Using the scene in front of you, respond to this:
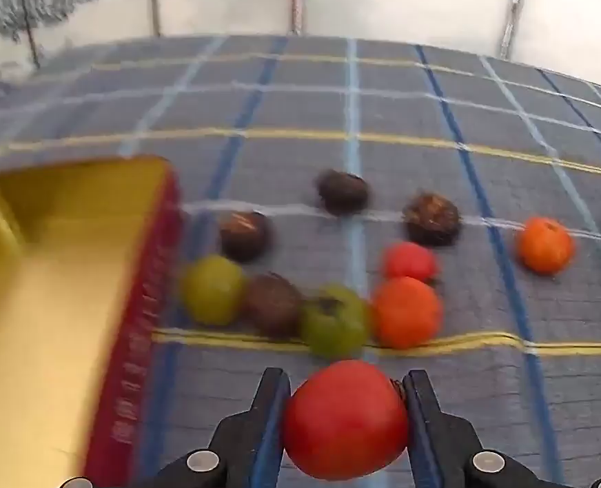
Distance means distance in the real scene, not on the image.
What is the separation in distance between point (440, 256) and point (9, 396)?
28.4 centimetres

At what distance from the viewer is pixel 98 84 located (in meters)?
0.500

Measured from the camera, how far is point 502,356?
211 mm

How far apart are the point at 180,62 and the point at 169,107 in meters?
0.151

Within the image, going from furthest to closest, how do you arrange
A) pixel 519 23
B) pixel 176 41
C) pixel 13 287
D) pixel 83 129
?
pixel 519 23, pixel 176 41, pixel 83 129, pixel 13 287

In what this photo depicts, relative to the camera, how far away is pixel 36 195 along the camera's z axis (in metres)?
0.283

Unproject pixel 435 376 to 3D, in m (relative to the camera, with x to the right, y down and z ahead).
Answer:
(0.069, 0.069, 0.204)

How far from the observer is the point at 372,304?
220mm

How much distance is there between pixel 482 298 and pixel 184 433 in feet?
0.612

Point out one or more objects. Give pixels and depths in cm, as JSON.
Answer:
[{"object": "red tomato", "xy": [345, 421], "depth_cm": 9.4}]

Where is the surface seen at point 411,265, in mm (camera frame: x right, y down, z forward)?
(62, 12, 232)

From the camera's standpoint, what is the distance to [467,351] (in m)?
0.214

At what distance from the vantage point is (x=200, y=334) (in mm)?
226

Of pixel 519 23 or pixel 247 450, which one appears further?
pixel 519 23

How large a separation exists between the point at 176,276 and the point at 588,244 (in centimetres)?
30.5

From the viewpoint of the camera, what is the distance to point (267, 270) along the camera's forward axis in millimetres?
260

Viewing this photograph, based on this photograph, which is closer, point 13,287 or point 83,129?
point 13,287

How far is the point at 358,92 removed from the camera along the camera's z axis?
1.479 feet
